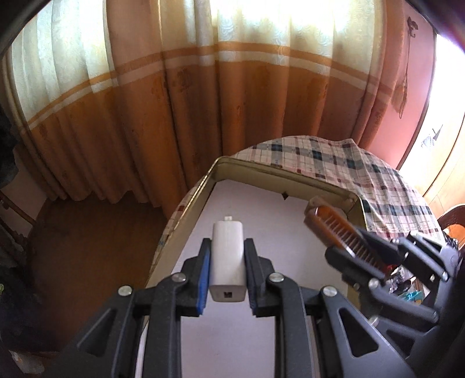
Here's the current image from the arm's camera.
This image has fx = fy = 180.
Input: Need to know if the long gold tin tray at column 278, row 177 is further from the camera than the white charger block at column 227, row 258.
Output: yes
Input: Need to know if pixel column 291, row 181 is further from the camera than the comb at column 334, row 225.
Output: yes
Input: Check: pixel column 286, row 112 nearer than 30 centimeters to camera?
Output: no
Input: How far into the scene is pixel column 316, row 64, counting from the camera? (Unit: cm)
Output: About 37.1 centimeters.
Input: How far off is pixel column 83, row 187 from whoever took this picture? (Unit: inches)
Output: Somewhere near 35.7 inches.
